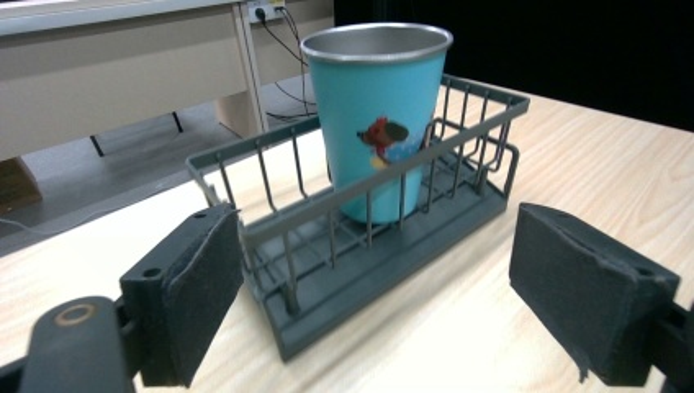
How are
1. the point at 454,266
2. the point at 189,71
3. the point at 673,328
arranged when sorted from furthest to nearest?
the point at 189,71 → the point at 454,266 → the point at 673,328

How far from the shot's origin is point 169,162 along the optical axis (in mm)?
1844

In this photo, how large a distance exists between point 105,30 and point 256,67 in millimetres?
583

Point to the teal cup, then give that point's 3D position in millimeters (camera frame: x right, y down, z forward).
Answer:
(372, 115), at (13, -43, 189)

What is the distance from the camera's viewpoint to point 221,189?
1.261 feet

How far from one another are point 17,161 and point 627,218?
6.769ft

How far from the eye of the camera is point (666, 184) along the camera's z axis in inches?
13.24

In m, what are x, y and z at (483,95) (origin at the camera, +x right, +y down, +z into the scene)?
(0.112, -0.083, 0.291)

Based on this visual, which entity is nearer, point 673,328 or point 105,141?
point 673,328

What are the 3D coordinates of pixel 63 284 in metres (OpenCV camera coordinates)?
(-0.225, 0.069, 0.278)

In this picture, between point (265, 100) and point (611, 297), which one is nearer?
point (611, 297)

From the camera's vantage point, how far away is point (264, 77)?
1723 mm

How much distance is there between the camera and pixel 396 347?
22.2 cm

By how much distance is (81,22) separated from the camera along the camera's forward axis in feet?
3.770

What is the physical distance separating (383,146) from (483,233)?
0.482 ft

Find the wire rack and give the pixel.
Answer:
(360,246)

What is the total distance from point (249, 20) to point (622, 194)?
1.604 metres

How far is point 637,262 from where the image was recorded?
0.216ft

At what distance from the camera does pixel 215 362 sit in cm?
22.0
